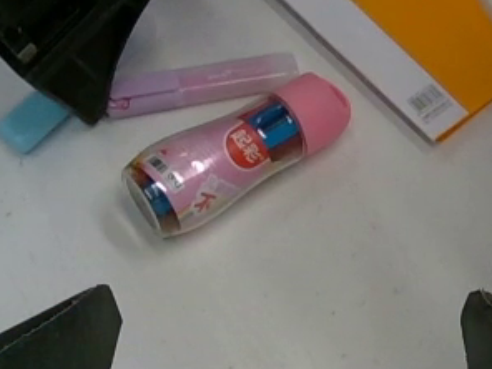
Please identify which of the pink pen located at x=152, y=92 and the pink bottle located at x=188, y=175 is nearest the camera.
The pink bottle.

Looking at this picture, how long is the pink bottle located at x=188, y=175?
12.6 cm.

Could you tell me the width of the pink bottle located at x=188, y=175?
4.0 cm.

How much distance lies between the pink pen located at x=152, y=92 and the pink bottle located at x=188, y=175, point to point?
8.1 cm.

